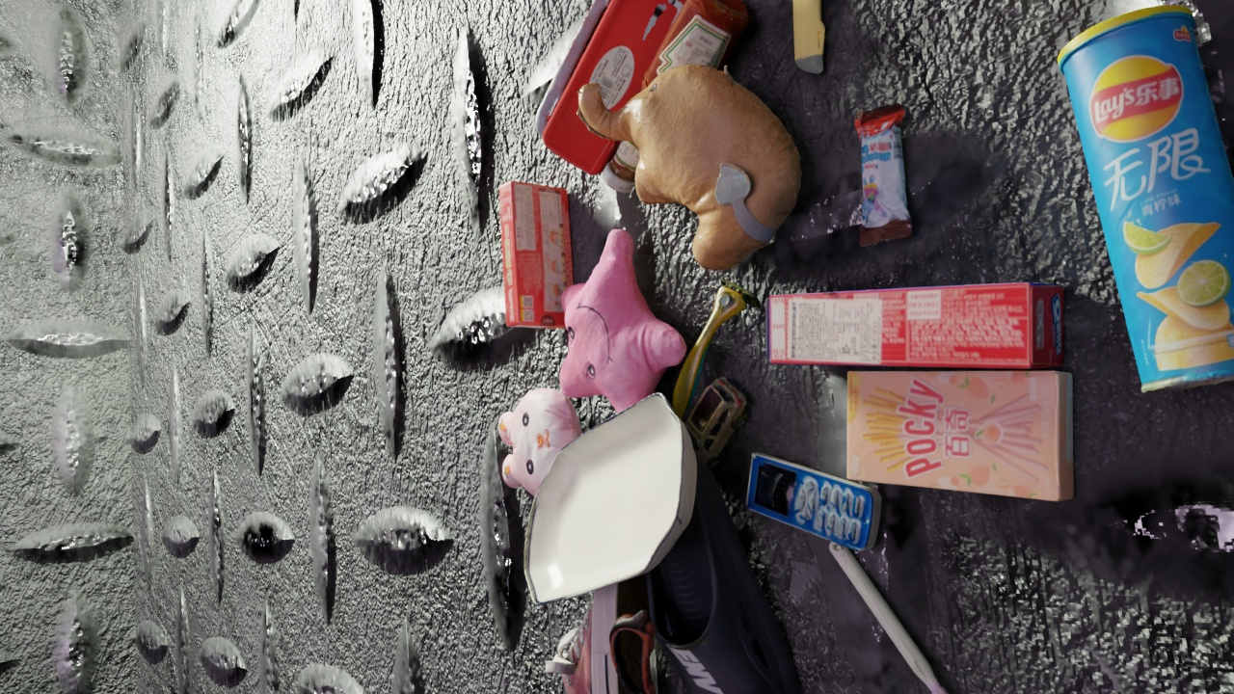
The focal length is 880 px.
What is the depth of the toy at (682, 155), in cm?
75.9
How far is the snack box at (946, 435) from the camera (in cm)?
62.4
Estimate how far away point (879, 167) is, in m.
0.654
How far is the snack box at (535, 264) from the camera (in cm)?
94.1
